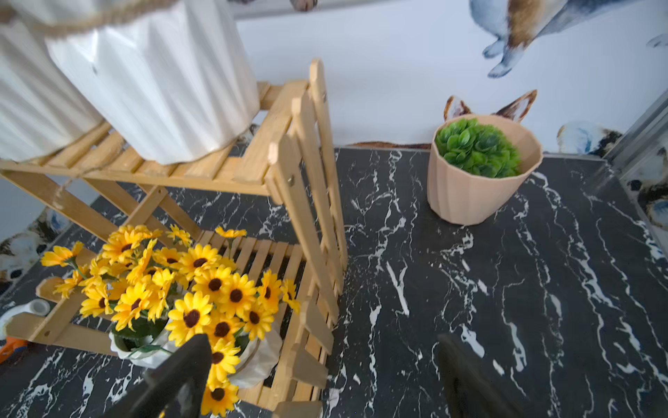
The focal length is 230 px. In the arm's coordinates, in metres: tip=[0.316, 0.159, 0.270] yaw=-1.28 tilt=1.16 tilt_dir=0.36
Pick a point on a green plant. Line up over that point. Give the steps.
Green plant: pixel (471, 145)
Spot straight below the gripper: (358, 394)
Error right in the picture ≈ 0.190 m
Error up in the picture ≈ 0.262 m
Picture right, in the arm's axes = (cos(yaw), sin(yaw)) = (cos(-1.28), sin(-1.28)) = (0.287, -0.958)
Picture up, in the arm's axes = (-sin(yaw), cos(yaw)) = (0.958, 0.287)
Move = error right × picture right + error up × picture up = 0.190 × (0.287, -0.958) + 0.262 × (0.958, 0.287) = (0.306, -0.107) m
Target = tip + move = (0.316, 0.159) + (0.306, -0.107) = (0.622, 0.052) m
Length of the move = √(0.306² + (-0.107)²) = 0.324 m
Lined up before moving (within 0.02 m)? 0.324 ≥ 0.02, so no
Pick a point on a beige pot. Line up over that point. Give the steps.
Beige pot: pixel (464, 198)
Spot straight below the gripper: (358, 394)
Error right in the picture ≈ 0.176 m
Error up in the picture ≈ 0.211 m
Picture right, in the arm's axes = (cos(yaw), sin(yaw)) = (cos(-1.28), sin(-1.28)) = (0.287, -0.958)
Picture up, in the arm's axes = (-sin(yaw), cos(yaw)) = (0.958, 0.287)
Move = error right × picture right + error up × picture up = 0.176 × (0.287, -0.958) + 0.211 × (0.958, 0.287) = (0.253, -0.108) m
Target = tip + move = (0.316, 0.159) + (0.253, -0.108) = (0.569, 0.051) m
Length of the move = √(0.253² + (-0.108)²) = 0.275 m
Lined up before moving (within 0.02 m)? 0.275 ≥ 0.02, so no
